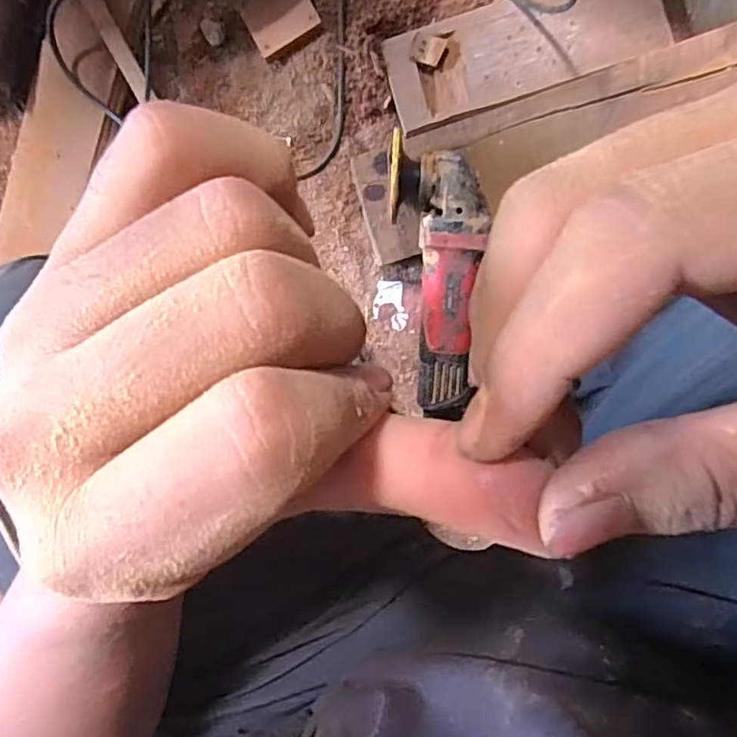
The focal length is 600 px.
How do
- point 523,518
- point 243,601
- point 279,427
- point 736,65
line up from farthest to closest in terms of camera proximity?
point 736,65 → point 243,601 → point 523,518 → point 279,427

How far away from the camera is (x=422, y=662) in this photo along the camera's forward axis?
0.309 m

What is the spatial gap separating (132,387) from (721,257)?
88 mm

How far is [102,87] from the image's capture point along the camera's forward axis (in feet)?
2.169

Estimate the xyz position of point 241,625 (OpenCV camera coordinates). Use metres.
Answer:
(-0.083, 0.167, 0.399)

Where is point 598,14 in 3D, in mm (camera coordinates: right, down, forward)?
(246, -379, 627)

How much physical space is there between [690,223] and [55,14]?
76.1 cm

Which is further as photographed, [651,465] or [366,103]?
[366,103]

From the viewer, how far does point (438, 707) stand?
29.1 cm

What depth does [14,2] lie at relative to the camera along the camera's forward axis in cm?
62.8

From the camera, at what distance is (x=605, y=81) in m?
0.603

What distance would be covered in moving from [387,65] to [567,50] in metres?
0.194

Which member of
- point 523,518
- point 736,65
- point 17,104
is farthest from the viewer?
point 17,104

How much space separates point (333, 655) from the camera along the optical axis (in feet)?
1.126

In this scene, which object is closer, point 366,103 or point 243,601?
point 243,601

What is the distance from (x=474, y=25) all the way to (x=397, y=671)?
0.623 m

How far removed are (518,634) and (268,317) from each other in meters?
0.284

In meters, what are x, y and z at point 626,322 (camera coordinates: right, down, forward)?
(0.039, -0.007, 0.090)

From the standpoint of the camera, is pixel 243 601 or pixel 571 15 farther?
pixel 571 15

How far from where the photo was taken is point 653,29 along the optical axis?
24.53 inches

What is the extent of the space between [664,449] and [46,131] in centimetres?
76.8

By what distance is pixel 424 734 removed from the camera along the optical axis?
11.22 inches

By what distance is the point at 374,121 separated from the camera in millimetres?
672
